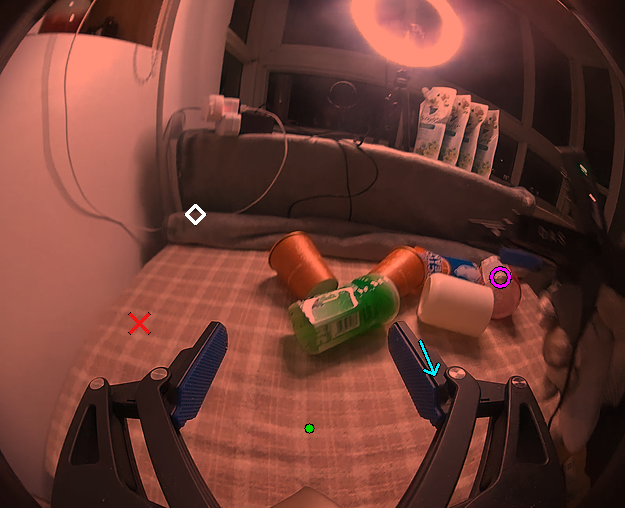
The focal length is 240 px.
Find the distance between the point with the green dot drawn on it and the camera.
17.2 centimeters
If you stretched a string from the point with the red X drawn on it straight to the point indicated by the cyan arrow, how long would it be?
30.8 centimeters
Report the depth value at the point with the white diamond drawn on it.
39.6 centimeters
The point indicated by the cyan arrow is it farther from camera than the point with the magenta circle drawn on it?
nope
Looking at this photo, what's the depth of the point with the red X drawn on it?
23.8 centimeters
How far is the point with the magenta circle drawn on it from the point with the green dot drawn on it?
34.0 centimeters
